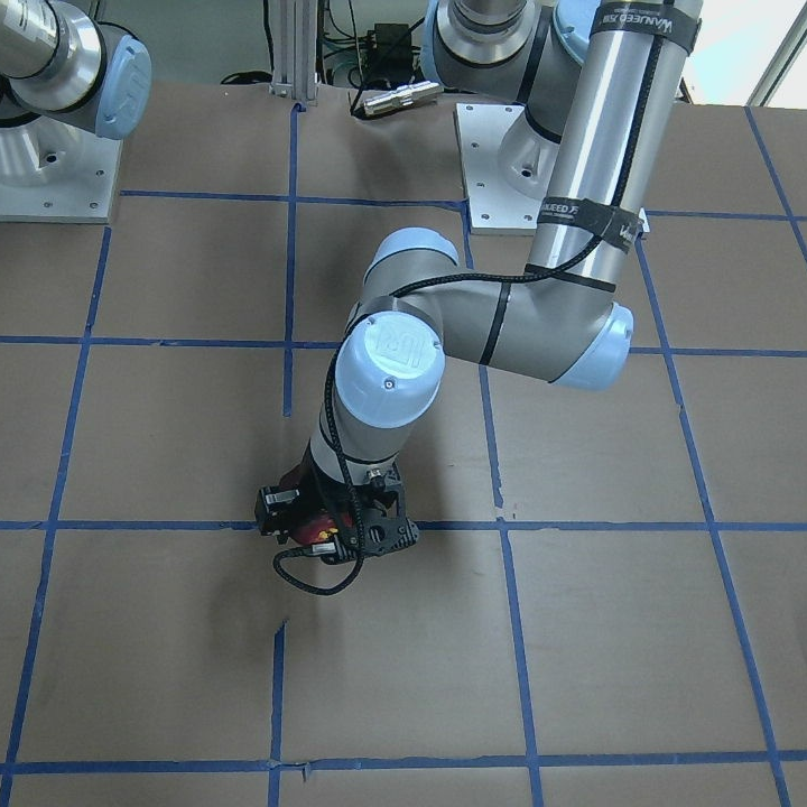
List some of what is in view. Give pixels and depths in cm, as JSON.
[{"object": "black power adapter", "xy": [388, 53], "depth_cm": 223.2}, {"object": "aluminium frame post", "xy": [294, 21], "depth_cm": 108.6}]
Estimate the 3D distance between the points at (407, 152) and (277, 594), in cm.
67.5
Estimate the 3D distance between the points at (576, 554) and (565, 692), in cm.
14.8
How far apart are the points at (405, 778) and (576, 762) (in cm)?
16.6
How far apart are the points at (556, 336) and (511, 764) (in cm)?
41.5
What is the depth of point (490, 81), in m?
0.970
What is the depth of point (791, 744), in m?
0.766
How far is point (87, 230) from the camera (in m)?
1.047
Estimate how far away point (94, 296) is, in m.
0.993
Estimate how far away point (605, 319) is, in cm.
62.0
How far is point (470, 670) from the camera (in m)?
0.787
